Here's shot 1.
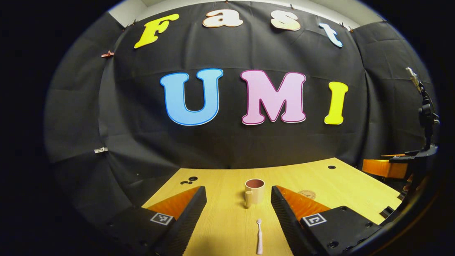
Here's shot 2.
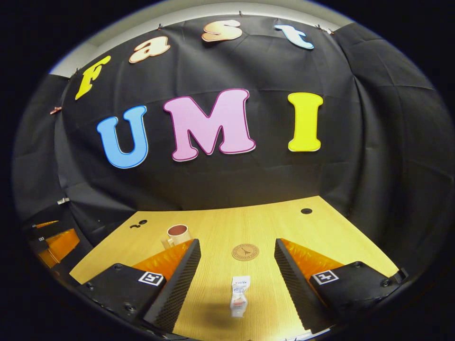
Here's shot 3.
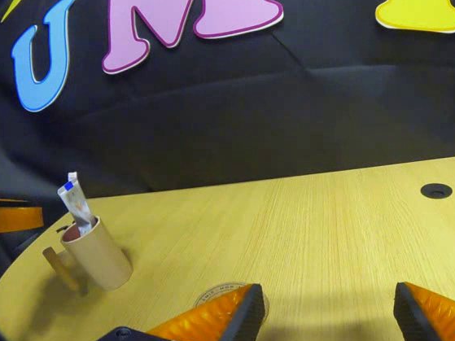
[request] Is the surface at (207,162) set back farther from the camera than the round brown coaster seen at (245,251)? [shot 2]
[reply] Yes
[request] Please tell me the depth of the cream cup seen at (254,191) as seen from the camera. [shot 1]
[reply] 43.3 cm
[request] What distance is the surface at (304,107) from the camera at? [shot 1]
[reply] 63.4 cm
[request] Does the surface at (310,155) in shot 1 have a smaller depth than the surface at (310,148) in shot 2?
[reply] No
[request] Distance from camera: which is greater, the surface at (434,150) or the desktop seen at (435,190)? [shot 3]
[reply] The surface at (434,150)
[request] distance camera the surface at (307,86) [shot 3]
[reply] 40.9 cm
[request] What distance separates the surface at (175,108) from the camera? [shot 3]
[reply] 49.5 cm
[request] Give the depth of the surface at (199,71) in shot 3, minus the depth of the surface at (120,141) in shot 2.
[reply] -15.6 cm
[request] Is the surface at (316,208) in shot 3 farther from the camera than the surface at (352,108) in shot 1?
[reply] No
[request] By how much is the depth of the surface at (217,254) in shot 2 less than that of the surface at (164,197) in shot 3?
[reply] 18.4 cm
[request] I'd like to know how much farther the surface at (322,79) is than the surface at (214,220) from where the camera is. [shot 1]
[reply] 21.6 cm
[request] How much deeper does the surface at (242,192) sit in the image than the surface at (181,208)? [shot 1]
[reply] 45.0 cm
